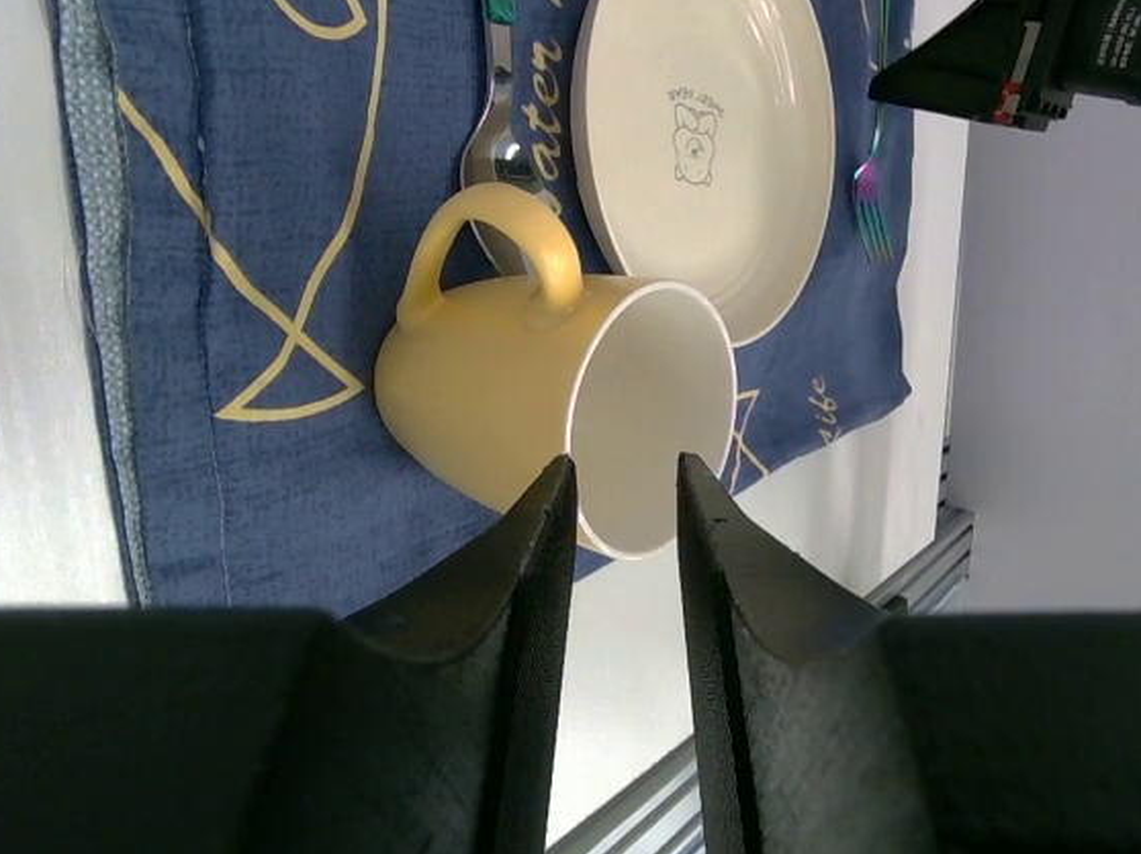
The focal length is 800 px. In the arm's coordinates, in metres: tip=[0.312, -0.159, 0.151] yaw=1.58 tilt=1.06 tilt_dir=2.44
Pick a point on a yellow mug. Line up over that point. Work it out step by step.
Yellow mug: pixel (506, 374)
Going straight down, the gripper lands at: (275, 390)
Gap right in the picture ≈ 0.032 m
Gap up in the picture ≈ 0.008 m
Picture right, in the arm's axes = (cos(yaw), sin(yaw)) = (cos(1.58), sin(1.58)) = (-0.009, 1.000)
Picture up, in the arm's axes = (-sin(yaw), cos(yaw)) = (-1.000, -0.009)
Move = gap right · picture right + gap up · picture up = 0.032 · (-0.009, 1.000) + 0.008 · (-1.000, -0.009) = (-0.008, 0.032) m
Target = tip + move = (0.312, -0.159) + (-0.008, 0.032) = (0.304, -0.127) m
Distance to move = √((-0.008)² + 0.032²) = 0.033 m
Lined up to begin with (within 0.02 m)? 0.033 ≥ 0.02, so no
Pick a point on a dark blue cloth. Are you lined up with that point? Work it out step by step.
Dark blue cloth: pixel (283, 497)
Going straight down, the gripper lands at: (275, 390)
Gap right in the picture ≈ 0.000 m
Gap up in the picture ≈ -0.033 m
Picture right, in the arm's axes = (cos(yaw), sin(yaw)) = (cos(1.58), sin(1.58)) = (-0.009, 1.000)
Picture up, in the arm's axes = (-sin(yaw), cos(yaw)) = (-1.000, -0.009)
Move = gap right · picture right + gap up · picture up = 0.000 · (-0.009, 1.000) + (-0.033) · (-1.000, -0.009) = (0.033, 0.000) m
Target = tip + move = (0.312, -0.159) + (0.033, 0.000) = (0.345, -0.159) m
Distance to move = √(0.033² + 0.000²) = 0.033 m
Lined up (within 0.02 m)? 0.033 ≥ 0.02, so no
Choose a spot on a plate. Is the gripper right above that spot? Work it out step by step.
Plate: pixel (700, 78)
Going straight down, the gripper lands at: (275, 390)
Gap right in the picture ≈ 0.213 m
Gap up in the picture ≈ 0.121 m
Picture right, in the arm's axes = (cos(yaw), sin(yaw)) = (cos(1.58), sin(1.58)) = (-0.009, 1.000)
Picture up, in the arm's axes = (-sin(yaw), cos(yaw)) = (-1.000, -0.009)
Move = gap right · picture right + gap up · picture up = 0.213 · (-0.009, 1.000) + 0.121 · (-1.000, -0.009) = (-0.123, 0.212) m
Target = tip + move = (0.312, -0.159) + (-0.123, 0.212) = (0.189, 0.053) m
Distance to move = √((-0.123)² + 0.212²) = 0.245 m
Lined up (within 0.02 m)? 0.245 ≥ 0.02, so no
